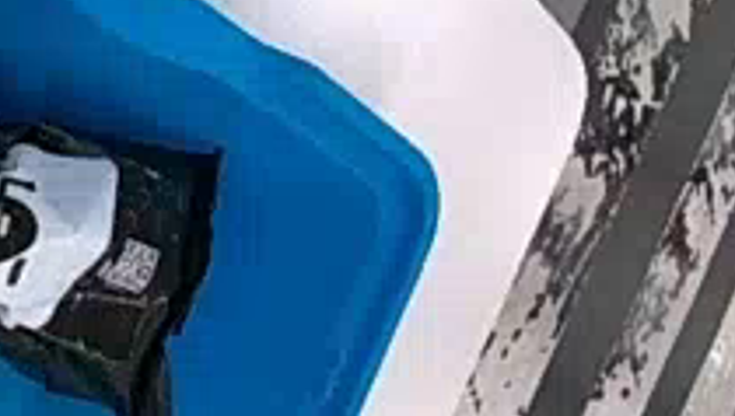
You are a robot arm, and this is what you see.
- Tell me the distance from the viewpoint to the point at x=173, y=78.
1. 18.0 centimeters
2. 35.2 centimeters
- 1
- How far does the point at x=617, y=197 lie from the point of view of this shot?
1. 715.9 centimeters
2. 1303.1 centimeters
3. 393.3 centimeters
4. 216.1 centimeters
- 4
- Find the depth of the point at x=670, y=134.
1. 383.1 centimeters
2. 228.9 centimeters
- 2
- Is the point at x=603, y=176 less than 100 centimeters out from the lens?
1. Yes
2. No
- 2
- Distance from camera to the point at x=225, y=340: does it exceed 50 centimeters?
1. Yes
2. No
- 2
